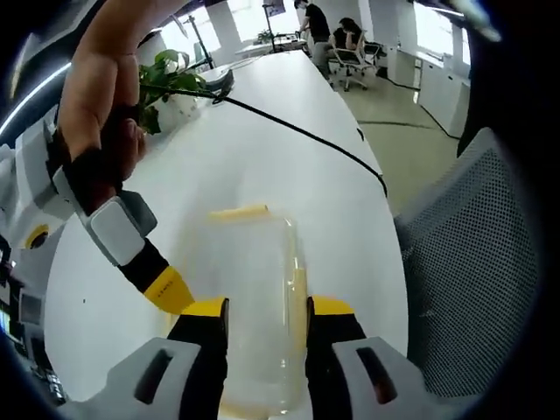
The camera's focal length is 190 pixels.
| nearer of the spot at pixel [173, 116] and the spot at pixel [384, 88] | spot at pixel [173, 116] |
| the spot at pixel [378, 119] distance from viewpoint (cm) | 154.6 |
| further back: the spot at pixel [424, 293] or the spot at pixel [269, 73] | spot at pixel [269, 73] |
